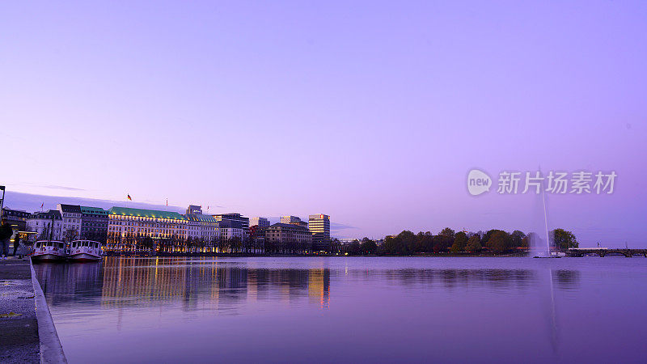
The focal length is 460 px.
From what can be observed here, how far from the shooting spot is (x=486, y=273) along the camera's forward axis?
201ft

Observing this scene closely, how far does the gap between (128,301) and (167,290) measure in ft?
22.0

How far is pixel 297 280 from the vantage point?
4534cm

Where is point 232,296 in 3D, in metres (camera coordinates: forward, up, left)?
(28.36, -7.06, 5.61)

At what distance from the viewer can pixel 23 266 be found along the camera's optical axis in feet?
192

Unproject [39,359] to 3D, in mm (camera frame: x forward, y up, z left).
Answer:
(10523, -4062, 6504)

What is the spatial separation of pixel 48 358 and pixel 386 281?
122 feet

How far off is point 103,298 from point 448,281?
30859 mm

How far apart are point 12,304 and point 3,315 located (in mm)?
3783

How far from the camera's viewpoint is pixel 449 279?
4716 centimetres

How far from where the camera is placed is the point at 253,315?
808 inches

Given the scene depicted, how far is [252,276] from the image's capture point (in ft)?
171

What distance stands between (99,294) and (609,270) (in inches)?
3156

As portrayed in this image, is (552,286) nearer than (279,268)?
Yes

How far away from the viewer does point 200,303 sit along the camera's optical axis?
2441cm

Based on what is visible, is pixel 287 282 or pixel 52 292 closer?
pixel 52 292

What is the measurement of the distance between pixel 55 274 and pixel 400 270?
4778 cm

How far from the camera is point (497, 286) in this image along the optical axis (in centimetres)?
3747

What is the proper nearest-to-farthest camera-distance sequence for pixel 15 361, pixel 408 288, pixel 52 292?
pixel 15 361 < pixel 52 292 < pixel 408 288

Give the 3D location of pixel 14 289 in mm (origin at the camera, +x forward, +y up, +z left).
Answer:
(27078, -6309, 18164)

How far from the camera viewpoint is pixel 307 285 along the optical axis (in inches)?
1534

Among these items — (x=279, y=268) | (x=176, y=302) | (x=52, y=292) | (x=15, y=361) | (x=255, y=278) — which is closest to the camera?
(x=15, y=361)

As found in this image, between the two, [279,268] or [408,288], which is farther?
[279,268]
